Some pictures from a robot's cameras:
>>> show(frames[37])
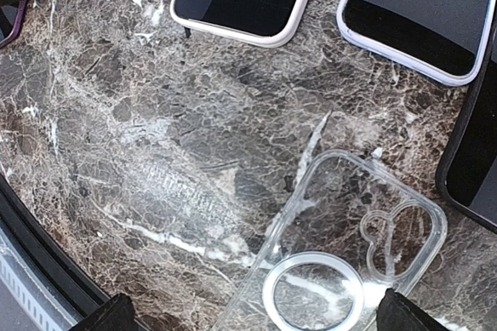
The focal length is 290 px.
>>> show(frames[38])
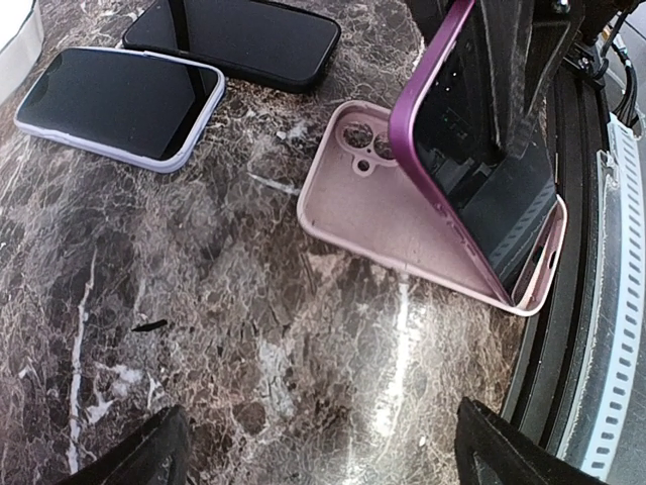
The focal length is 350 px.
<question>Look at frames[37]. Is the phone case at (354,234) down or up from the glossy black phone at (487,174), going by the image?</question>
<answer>Down</answer>
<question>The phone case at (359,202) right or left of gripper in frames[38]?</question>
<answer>Right</answer>
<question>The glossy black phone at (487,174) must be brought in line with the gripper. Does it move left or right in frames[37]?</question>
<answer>Left</answer>
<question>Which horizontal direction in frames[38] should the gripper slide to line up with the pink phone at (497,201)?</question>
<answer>Right</answer>
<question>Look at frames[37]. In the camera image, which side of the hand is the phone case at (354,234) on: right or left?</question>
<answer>Right</answer>
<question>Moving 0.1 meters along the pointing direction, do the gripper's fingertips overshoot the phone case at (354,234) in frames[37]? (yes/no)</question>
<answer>Yes</answer>
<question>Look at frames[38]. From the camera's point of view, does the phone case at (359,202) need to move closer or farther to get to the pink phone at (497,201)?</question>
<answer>Closer</answer>
